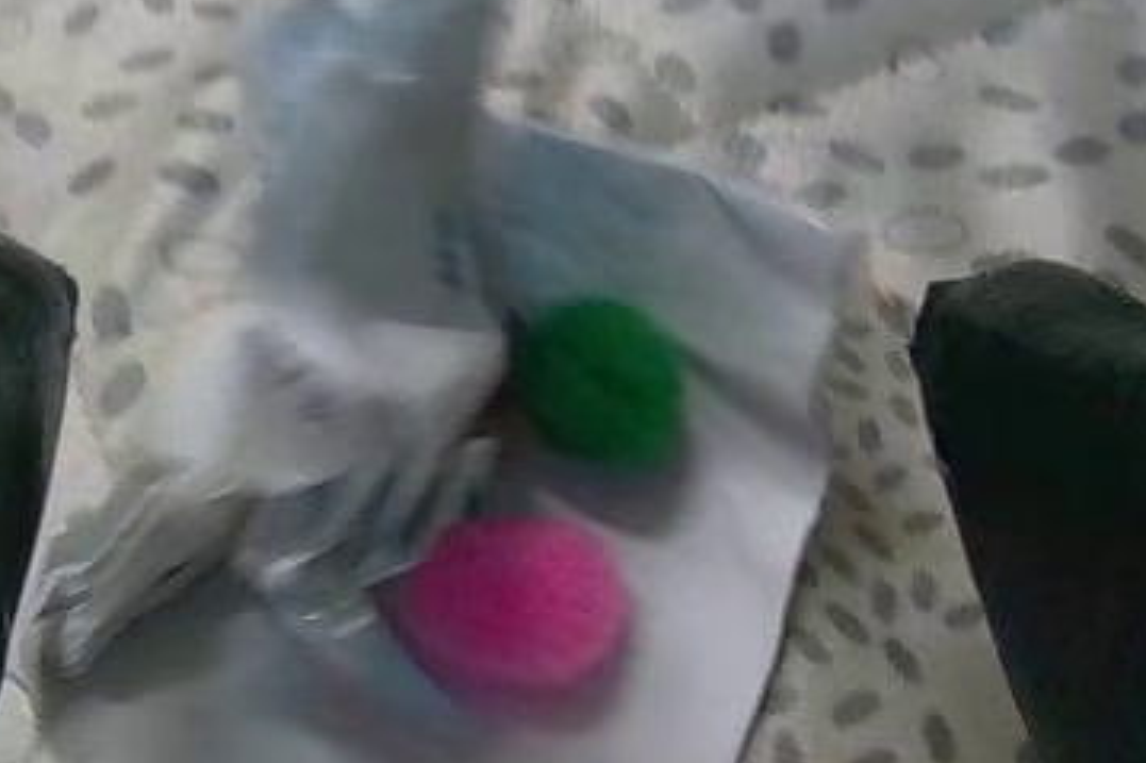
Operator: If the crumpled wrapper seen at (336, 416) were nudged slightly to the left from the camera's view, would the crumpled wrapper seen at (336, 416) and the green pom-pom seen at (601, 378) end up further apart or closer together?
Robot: further apart
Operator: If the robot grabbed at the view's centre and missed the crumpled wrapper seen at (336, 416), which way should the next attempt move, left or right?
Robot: left
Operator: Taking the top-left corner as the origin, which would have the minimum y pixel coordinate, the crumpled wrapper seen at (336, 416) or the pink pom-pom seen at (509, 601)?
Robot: the crumpled wrapper
